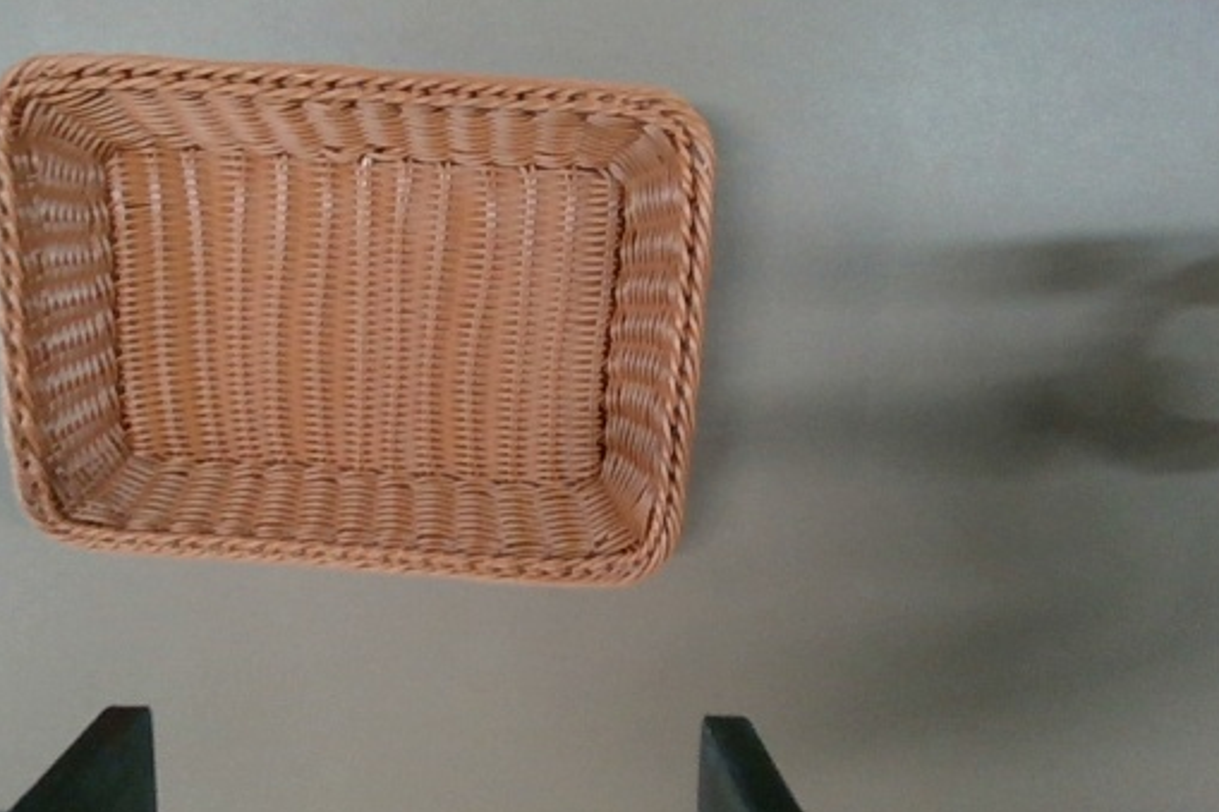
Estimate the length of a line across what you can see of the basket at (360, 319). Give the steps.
True span ≈ 24.4 cm
Edges: (325, 563), (355, 71)
Apparent span = √((355 − 325)² + (563 − 71)²) = 493 px
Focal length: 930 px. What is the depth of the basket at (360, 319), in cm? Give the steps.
Depth = focal length × true span / apparent span = 930 × 24.4 / 493 = 46.0 cm
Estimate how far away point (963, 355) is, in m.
0.50
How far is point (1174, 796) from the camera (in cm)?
55.8
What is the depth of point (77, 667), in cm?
56.6
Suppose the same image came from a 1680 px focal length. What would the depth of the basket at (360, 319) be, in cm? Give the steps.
Depth = focal length × true span / apparent span = 1680 × 24.4 / 493 = 83.1 cm
